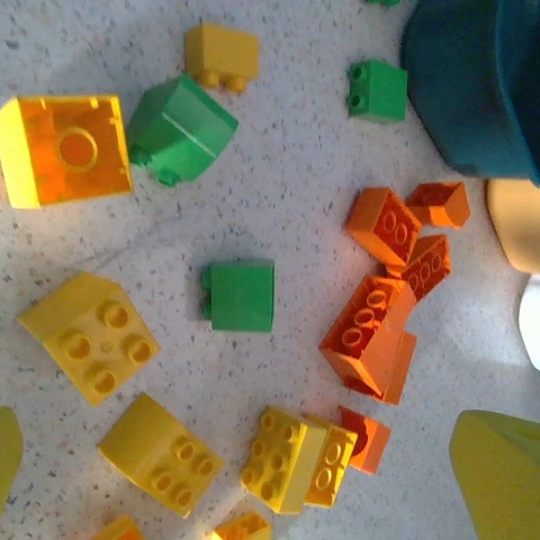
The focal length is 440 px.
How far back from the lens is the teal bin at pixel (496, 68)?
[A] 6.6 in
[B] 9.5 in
[B]
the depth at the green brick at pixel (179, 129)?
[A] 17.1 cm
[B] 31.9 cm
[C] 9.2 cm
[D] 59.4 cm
[A]
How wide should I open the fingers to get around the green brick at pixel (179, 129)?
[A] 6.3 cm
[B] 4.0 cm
[B]
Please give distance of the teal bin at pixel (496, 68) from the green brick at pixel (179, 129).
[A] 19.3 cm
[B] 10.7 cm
[A]
